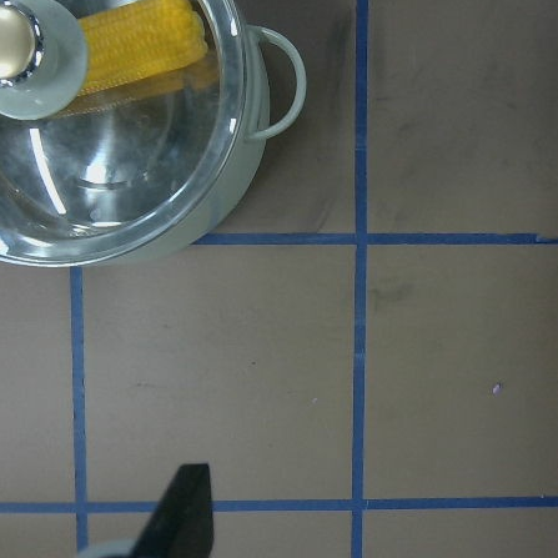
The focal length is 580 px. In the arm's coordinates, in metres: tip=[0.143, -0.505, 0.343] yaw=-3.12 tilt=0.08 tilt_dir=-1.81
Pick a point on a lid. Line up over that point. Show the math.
Lid: pixel (100, 171)
Where the gripper would land: (347, 320)
Gap right in the picture ≈ -0.169 m
Gap up in the picture ≈ 0.118 m
Picture right, in the arm's axes = (cos(yaw), sin(yaw)) = (cos(-3.12), sin(-3.12)) = (-1.000, -0.022)
Picture up, in the arm's axes = (-sin(yaw), cos(yaw)) = (0.022, -1.000)
Move = gap right · picture right + gap up · picture up = -0.169 · (-1.000, -0.022) + 0.118 · (0.022, -1.000) = (0.172, -0.114) m
New position = tip + move = (0.143, -0.505) + (0.172, -0.114) = (0.315, -0.619) m
Distance to move = √(0.172² + (-0.114)²) = 0.206 m
Lined up before the move (within 0.02 m)? 0.206 ≥ 0.02, so no
